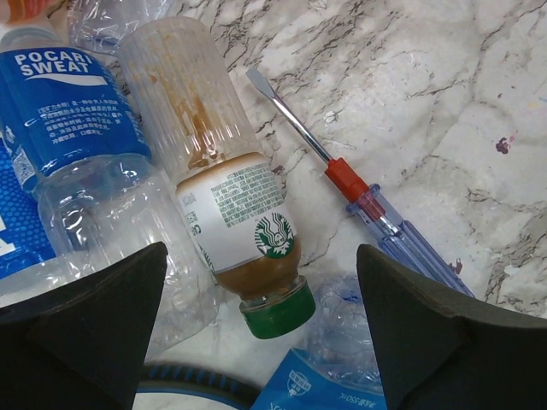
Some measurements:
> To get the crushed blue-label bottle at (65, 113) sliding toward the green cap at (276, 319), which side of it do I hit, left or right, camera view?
Left
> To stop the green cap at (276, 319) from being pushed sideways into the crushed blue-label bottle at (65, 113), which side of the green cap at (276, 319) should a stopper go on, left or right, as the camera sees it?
Left
